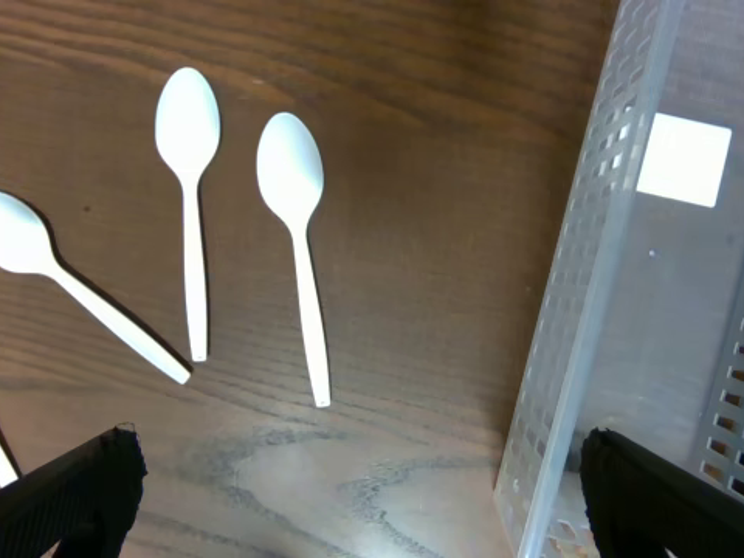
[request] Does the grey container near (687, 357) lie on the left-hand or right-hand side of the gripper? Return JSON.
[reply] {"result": "right"}
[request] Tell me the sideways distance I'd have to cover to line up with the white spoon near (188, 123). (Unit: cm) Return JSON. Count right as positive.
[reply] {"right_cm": -9.5}
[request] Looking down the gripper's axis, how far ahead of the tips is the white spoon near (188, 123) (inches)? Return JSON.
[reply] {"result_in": 8.8}
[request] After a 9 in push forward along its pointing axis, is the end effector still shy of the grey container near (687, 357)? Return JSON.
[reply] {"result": false}
